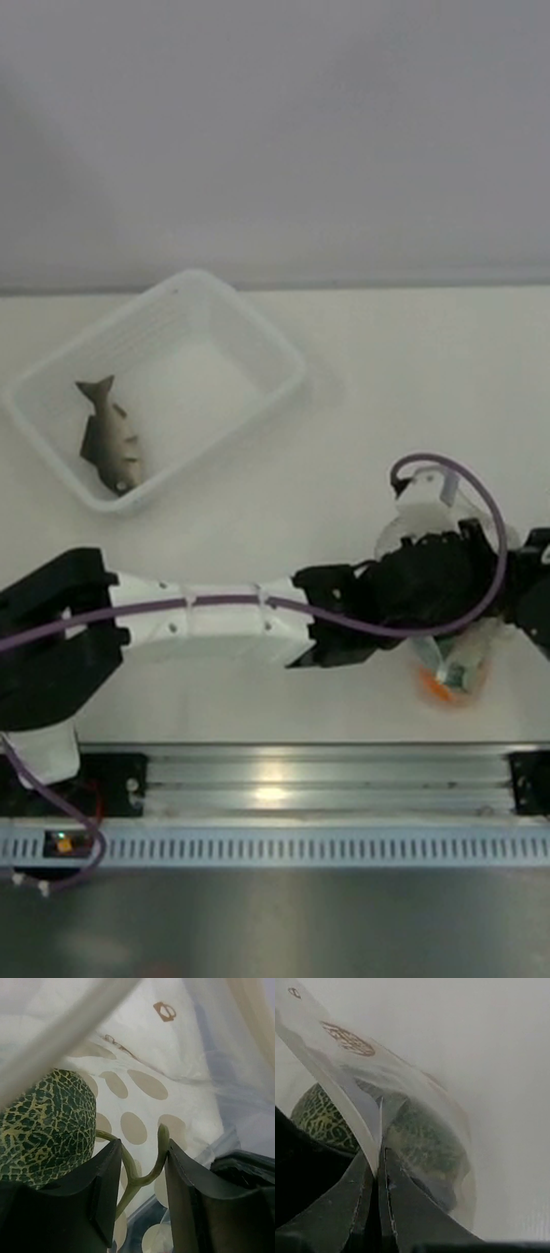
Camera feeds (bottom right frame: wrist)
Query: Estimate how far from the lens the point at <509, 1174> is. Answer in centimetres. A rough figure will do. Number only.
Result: 34
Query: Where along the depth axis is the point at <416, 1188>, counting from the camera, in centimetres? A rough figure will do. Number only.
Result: 11
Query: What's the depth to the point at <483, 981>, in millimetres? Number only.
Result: 396
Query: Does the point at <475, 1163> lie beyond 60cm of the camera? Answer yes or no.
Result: No
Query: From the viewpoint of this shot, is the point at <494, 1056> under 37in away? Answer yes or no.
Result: Yes
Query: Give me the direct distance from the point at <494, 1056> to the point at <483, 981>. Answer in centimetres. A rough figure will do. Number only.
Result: 8
